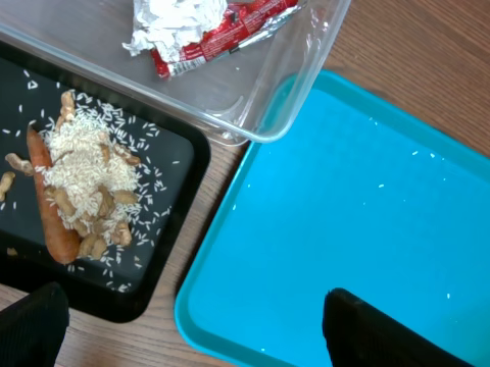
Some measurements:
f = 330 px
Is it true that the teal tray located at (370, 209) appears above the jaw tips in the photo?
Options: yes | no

yes

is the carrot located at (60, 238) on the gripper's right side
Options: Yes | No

No

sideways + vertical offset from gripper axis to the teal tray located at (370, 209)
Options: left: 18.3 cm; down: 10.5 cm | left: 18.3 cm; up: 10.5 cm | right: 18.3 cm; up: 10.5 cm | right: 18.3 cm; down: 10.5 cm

right: 18.3 cm; down: 10.5 cm

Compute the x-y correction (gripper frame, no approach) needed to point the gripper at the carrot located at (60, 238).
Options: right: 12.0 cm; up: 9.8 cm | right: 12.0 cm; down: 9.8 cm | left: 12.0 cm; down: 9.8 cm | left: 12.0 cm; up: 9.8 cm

left: 12.0 cm; down: 9.8 cm

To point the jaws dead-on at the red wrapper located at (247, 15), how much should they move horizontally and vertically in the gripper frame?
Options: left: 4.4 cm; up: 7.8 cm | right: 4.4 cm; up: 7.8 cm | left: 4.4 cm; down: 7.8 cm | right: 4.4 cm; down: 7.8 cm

right: 4.4 cm; up: 7.8 cm

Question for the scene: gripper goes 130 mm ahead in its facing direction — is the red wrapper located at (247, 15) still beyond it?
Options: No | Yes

Yes

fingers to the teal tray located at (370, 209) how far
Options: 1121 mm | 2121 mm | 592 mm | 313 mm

313 mm

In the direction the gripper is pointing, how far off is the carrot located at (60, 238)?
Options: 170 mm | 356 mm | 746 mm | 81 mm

170 mm

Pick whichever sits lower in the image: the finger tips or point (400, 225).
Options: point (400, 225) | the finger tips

the finger tips

